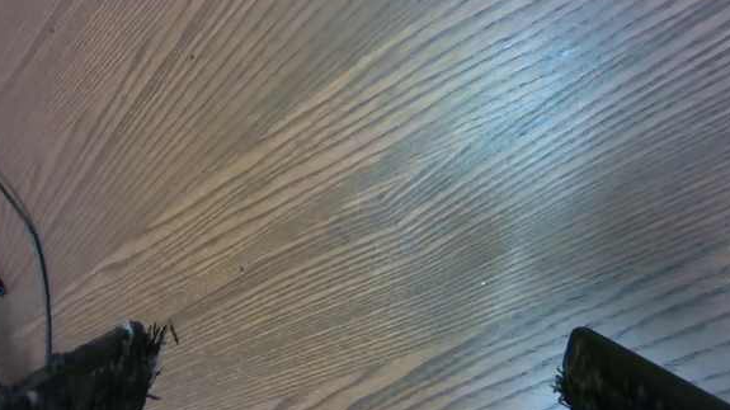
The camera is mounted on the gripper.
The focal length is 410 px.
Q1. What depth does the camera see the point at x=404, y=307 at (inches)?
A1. about 9.5 inches

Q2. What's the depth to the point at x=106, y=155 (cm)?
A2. about 34.7 centimeters

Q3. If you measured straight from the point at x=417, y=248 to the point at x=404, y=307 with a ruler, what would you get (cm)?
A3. about 3.7 centimeters

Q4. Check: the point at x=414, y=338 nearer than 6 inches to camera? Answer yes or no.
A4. no

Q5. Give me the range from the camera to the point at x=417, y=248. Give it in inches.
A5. about 9.2 inches

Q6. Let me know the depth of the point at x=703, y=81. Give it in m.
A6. about 0.170 meters

